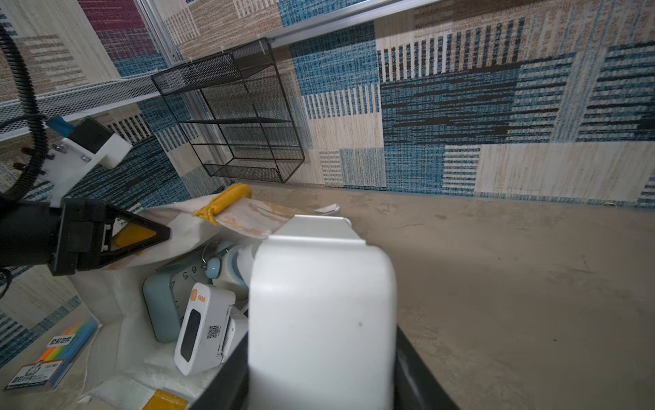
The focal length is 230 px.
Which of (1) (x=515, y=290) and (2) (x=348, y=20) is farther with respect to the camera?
(2) (x=348, y=20)

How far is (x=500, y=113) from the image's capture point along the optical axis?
46.0 cm

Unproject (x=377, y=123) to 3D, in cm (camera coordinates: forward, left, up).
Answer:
(58.3, -13.6, 18.6)

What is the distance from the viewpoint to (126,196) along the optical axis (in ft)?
2.21

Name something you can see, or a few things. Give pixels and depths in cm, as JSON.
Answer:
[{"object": "small white gadget", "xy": [205, 327], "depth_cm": 29.7}, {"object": "pale blue dial clock", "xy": [162, 302], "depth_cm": 32.7}]

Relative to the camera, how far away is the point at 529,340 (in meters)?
0.30

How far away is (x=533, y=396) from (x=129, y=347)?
1.587 feet

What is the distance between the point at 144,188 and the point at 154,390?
0.62 m

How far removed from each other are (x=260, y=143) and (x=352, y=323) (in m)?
0.78

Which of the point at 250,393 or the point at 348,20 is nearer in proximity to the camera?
the point at 250,393

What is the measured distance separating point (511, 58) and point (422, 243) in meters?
0.35

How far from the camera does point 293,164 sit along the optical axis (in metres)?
0.75

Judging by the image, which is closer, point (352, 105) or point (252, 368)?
point (252, 368)

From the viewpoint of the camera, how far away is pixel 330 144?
2.213 feet

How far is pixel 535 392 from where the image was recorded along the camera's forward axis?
0.26 meters

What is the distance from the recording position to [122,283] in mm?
297

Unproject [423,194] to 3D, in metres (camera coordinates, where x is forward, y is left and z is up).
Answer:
(0.589, -0.255, 0.019)

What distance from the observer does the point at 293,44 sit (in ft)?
1.85
